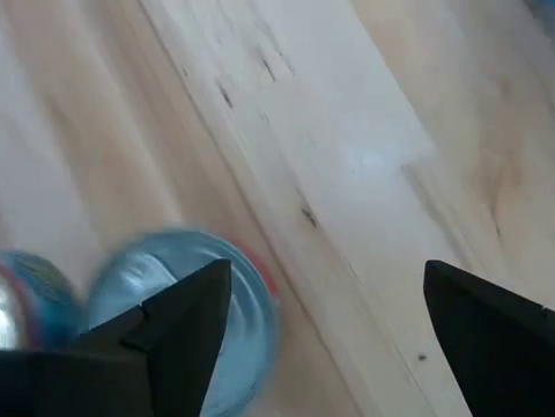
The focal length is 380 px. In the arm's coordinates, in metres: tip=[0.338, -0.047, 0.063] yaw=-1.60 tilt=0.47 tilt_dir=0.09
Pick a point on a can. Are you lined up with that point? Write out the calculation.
Can: at (0, 305)
Spot straight below the gripper: (325, 264)
Offset right in the image ≈ -0.135 m
Offset up in the image ≈ -0.016 m
Image right, in the arm's axes = (cos(yaw), sin(yaw)) = (cos(-1.60), sin(-1.60)) = (-0.029, -1.000)
Image up, in the arm's axes = (-sin(yaw), cos(yaw)) = (1.000, -0.029)
Move = offset right × image right + offset up × image up = -0.135 × (-0.029, -1.000) + (-0.016) × (1.000, -0.029) = (-0.012, 0.135) m
Goal = tip + move = (0.338, -0.047) + (-0.012, 0.135) = (0.326, 0.088) m
Distance to move = √((-0.012)² + 0.135²) = 0.136 m
Lined up (within 0.02 m)? 0.136 ≥ 0.02, so no
